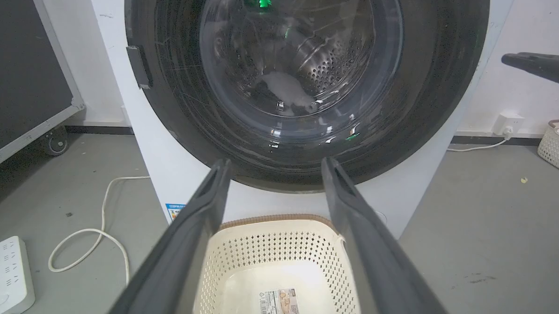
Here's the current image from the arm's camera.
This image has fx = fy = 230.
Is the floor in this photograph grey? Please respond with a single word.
Yes
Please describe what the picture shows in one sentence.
The picture shows the two dark fingers of a gripper in front of a white front-loading washing machine with a round glass door, with a cream-coloured perforated basket on the grey floor below it.
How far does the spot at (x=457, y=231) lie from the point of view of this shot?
About 0.664 metres
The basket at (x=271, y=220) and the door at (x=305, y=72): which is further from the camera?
The basket
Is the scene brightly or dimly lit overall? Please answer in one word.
Brightly
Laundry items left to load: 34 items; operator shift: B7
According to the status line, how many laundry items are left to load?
34 items
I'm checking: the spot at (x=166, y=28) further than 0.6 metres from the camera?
No
